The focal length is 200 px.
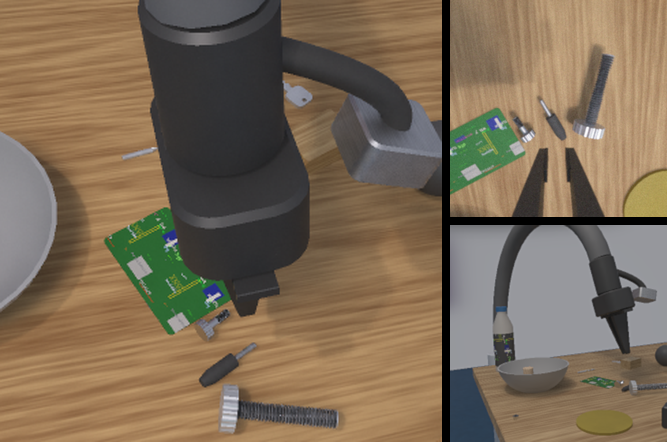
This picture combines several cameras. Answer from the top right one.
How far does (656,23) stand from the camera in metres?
0.186

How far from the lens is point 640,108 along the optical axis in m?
0.204

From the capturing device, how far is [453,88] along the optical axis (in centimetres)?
16.5

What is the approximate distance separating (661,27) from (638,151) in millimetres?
127

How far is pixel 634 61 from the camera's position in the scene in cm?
19.1

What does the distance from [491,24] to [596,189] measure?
19.4 centimetres

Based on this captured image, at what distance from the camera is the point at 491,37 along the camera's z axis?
0.161 m

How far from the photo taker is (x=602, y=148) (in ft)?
0.678

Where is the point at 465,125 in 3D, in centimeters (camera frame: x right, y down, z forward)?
(-8.3, 1.5, 17.3)

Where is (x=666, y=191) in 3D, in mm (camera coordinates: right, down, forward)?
(126, 97, 233)

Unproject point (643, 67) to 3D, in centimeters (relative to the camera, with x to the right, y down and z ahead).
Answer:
(8.3, -4.0, 19.4)

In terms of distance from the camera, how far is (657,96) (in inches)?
8.06

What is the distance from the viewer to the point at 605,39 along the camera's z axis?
18.0 centimetres

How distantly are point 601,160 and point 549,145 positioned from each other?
0.198 ft

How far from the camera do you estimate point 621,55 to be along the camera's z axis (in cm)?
18.7

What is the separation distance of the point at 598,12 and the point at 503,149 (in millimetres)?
151
